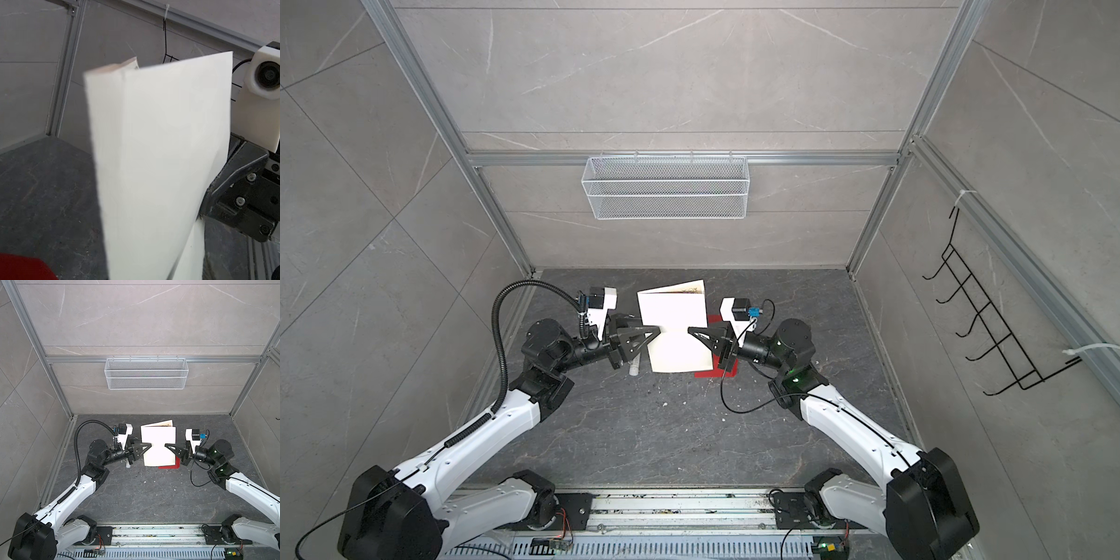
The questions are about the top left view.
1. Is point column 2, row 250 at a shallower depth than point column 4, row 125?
yes
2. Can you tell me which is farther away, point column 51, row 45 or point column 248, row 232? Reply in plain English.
Point column 51, row 45 is farther.
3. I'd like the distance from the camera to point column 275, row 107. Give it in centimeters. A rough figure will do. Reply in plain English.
Estimated at 19cm.
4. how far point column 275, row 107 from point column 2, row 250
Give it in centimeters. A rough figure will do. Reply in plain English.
approx 50cm
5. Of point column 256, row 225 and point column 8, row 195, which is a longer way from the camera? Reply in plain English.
Point column 8, row 195, it's more distant.
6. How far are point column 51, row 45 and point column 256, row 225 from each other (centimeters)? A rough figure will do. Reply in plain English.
75cm or so.
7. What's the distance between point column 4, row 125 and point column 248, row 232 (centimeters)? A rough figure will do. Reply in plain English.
I'd say 71cm.
